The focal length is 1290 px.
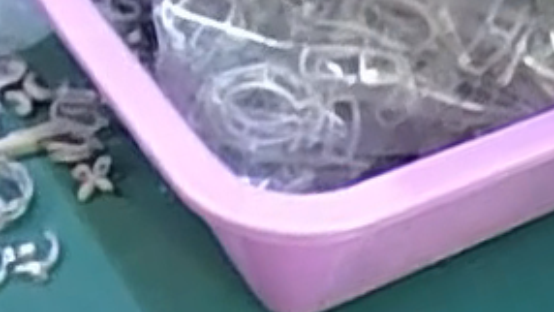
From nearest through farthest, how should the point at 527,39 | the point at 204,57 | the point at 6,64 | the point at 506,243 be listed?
1. the point at 527,39
2. the point at 204,57
3. the point at 506,243
4. the point at 6,64

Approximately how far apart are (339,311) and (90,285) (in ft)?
0.25

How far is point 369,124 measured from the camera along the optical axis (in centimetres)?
37.9

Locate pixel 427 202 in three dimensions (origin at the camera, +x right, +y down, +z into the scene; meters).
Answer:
(0.038, 0.012, 0.323)

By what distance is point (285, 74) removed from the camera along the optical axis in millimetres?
360

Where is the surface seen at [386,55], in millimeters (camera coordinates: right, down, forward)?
(31, -28, 359)

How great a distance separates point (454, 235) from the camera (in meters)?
0.39

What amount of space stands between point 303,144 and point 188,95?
39mm

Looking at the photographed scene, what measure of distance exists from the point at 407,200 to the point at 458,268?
94 millimetres

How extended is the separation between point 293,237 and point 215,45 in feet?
0.26

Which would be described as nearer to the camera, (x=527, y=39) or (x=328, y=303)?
(x=527, y=39)

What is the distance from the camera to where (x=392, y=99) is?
0.37m

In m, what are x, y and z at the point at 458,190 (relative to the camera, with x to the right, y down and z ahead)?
(0.046, 0.009, 0.326)

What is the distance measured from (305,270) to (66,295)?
0.09 metres

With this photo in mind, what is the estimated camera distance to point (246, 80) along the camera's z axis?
36.5 centimetres

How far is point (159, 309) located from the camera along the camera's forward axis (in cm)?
39.2

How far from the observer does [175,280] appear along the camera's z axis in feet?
1.31

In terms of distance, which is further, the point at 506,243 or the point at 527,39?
the point at 506,243

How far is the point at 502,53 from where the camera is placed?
0.35m

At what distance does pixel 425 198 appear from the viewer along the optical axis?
32.3 centimetres

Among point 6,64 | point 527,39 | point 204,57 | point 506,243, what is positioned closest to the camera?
point 527,39

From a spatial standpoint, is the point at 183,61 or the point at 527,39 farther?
the point at 183,61

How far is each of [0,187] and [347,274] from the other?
126mm
